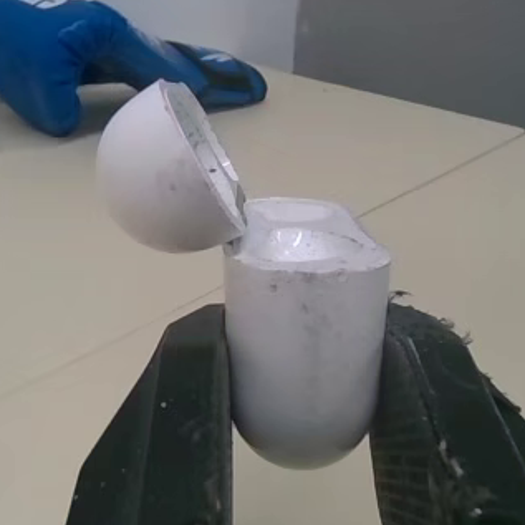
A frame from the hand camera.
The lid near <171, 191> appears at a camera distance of 7.3 centimeters.
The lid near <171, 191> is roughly 1.5 centimeters across.
